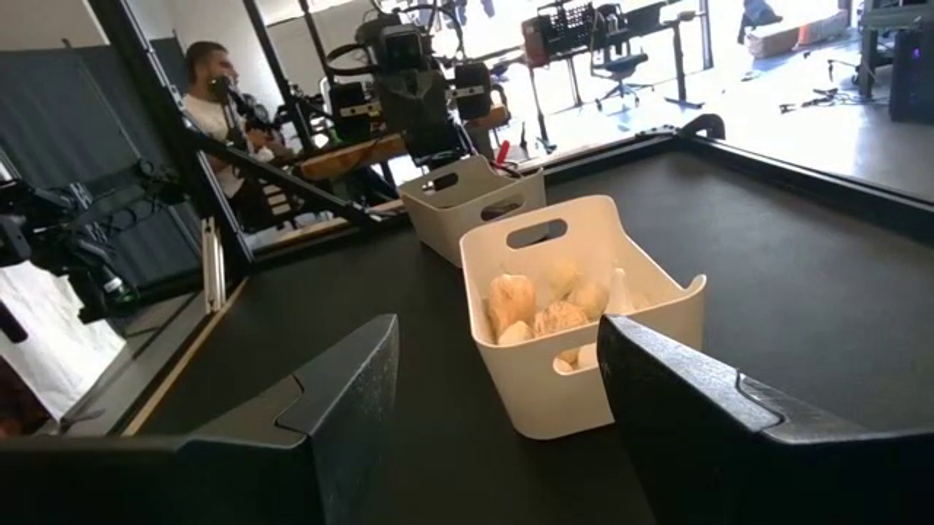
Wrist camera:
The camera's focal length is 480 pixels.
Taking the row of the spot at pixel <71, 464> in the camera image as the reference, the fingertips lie above it.
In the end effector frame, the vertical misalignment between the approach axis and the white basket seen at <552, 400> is 4.9 in down.
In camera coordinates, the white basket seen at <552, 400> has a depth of 11.3 in.
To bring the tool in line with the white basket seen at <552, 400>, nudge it right.
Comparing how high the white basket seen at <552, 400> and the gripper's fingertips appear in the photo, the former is lower.
